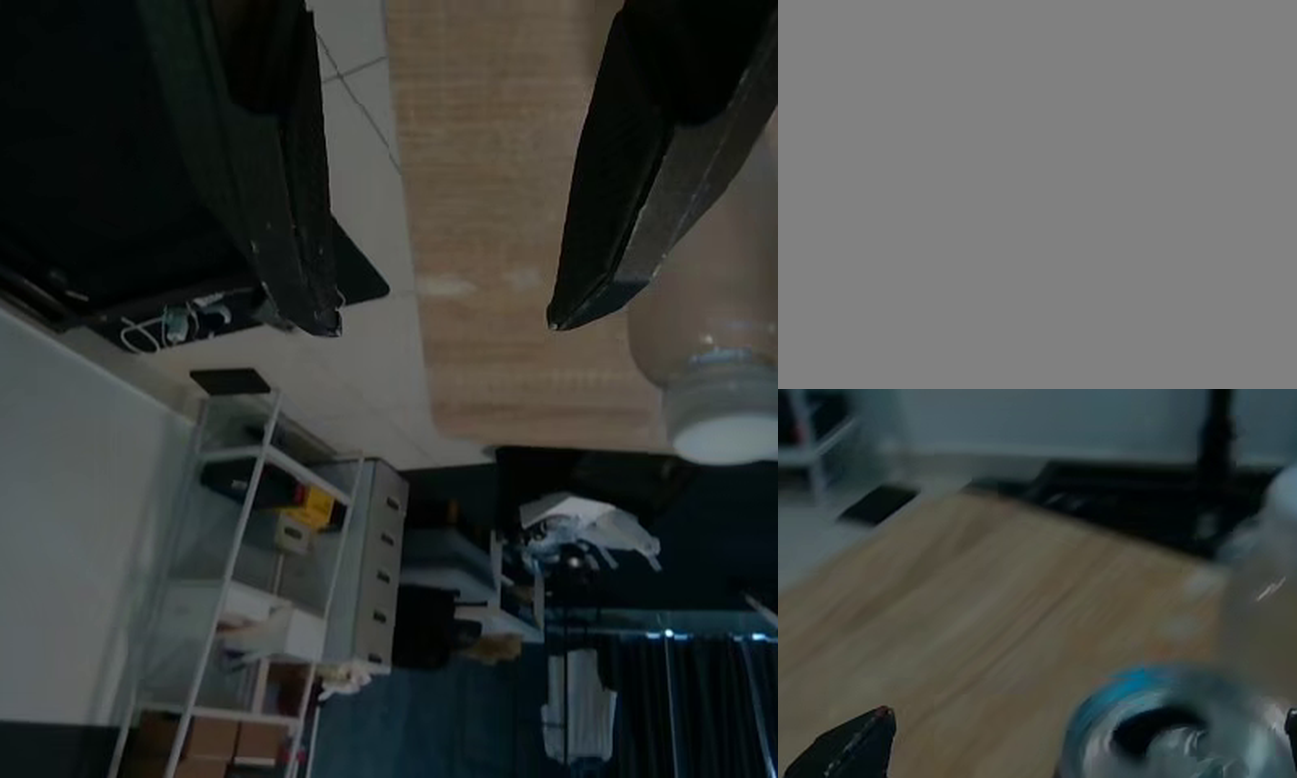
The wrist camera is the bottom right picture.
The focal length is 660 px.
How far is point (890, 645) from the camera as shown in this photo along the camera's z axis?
1.077 ft

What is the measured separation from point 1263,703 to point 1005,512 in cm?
30.6

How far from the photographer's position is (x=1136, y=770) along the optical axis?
0.431 feet

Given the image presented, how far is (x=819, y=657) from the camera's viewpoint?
0.325 m

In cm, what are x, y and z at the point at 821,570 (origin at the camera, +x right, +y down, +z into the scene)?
(-12.9, -0.7, 39.3)

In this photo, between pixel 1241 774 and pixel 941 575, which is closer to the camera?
pixel 1241 774

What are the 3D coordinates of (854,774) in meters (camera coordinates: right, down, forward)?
(-0.024, 0.025, 0.083)

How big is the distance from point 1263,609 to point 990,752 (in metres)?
0.129

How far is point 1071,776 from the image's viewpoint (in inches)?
5.27

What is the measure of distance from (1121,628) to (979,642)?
72mm

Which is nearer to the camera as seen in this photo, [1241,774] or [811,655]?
[1241,774]

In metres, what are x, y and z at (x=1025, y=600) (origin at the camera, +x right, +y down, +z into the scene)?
(-0.007, 0.009, 0.352)

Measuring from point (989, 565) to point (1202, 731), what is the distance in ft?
0.839

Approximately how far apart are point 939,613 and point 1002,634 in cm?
4.1

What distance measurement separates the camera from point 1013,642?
12.73 inches

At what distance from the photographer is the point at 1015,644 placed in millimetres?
322

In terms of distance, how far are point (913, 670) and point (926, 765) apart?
62 millimetres

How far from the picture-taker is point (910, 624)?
0.343 m

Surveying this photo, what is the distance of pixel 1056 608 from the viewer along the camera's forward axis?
34.3 centimetres

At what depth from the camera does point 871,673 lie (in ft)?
1.021
